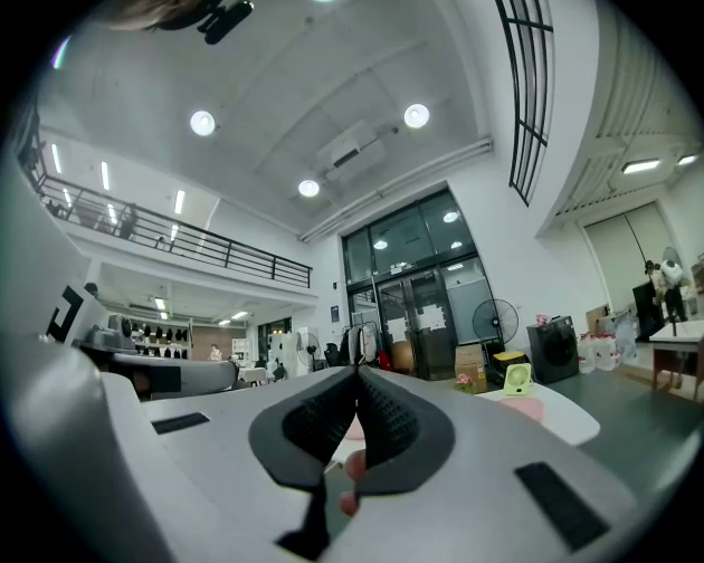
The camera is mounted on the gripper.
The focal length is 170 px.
> depth of the surface at (222, 346)
1. 10.69 metres
2. 6.99 metres
2
> depth of the surface at (475, 236)
1. 3.41 metres
2. 6.77 metres
3. 4.81 metres
1
> depth of the surface at (279, 151)
1. 4.29 metres
2. 2.27 metres
1
> depth of the surface at (466, 323)
1. 2.01 metres
2. 3.44 metres
2
